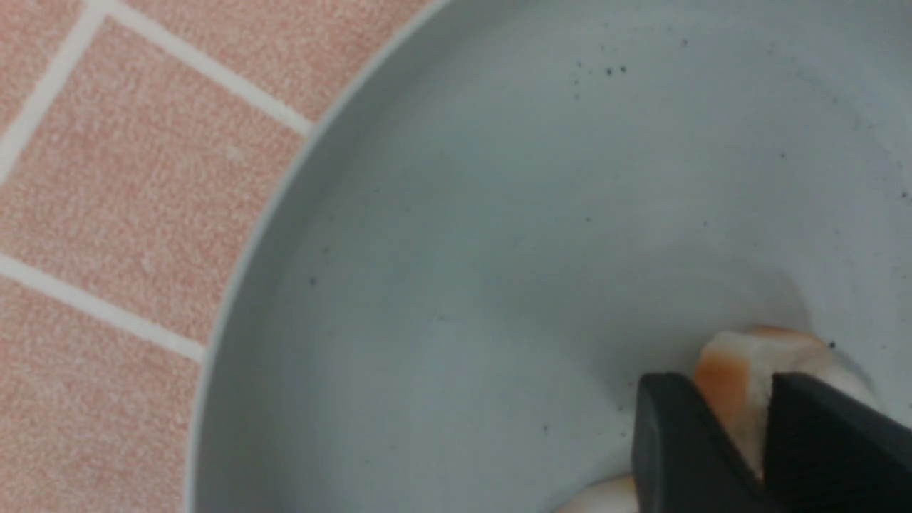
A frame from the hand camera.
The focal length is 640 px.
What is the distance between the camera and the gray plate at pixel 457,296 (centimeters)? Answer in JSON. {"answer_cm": 12.4}
